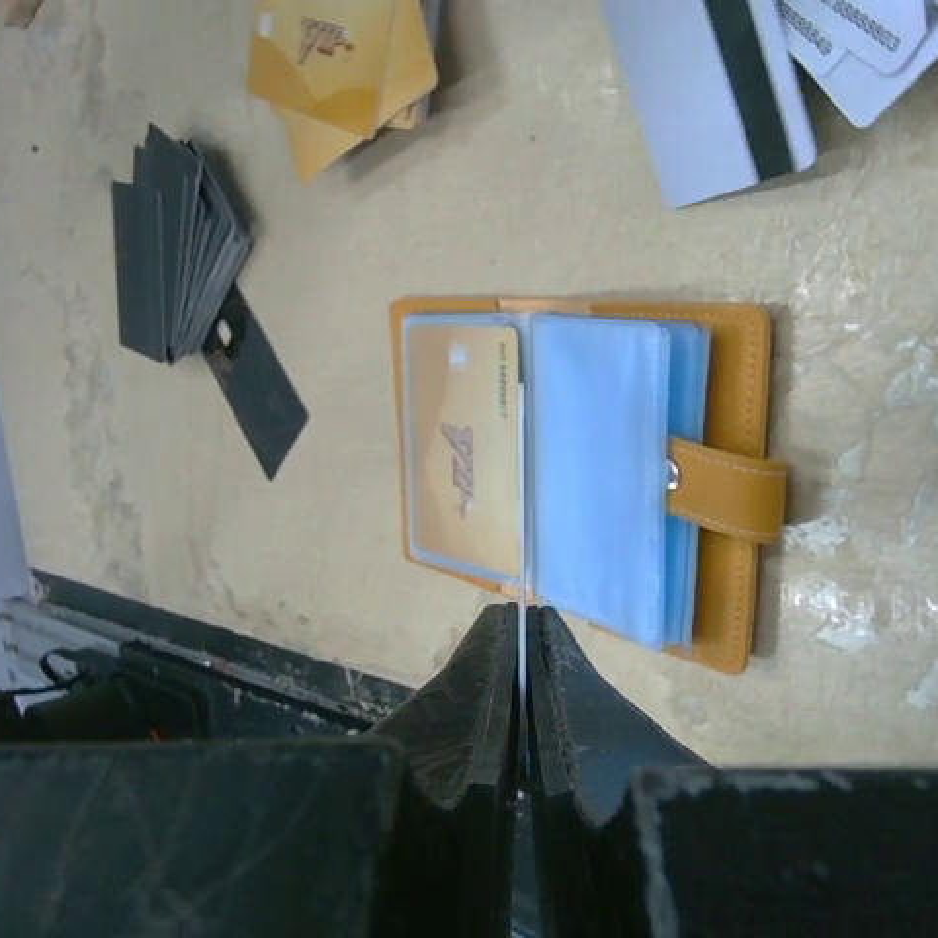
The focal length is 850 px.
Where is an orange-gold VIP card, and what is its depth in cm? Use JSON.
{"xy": [466, 473], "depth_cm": 30.3}
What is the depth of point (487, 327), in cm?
28.5
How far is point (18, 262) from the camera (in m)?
0.607
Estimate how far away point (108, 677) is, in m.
0.574
